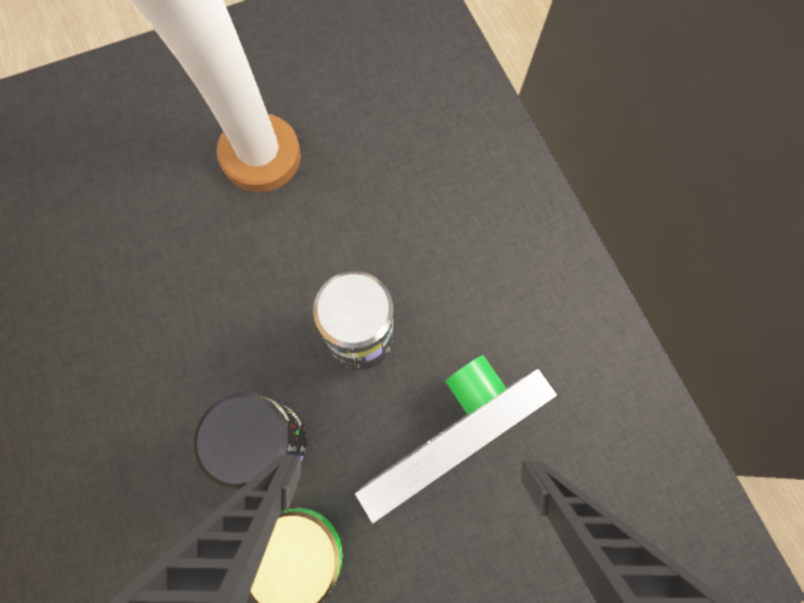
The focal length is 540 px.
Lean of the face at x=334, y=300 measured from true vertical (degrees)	90
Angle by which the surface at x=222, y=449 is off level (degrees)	0
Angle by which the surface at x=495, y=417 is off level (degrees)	0
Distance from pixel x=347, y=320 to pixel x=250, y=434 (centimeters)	11.7
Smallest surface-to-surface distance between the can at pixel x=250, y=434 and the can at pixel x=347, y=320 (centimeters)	6.6
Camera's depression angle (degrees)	74
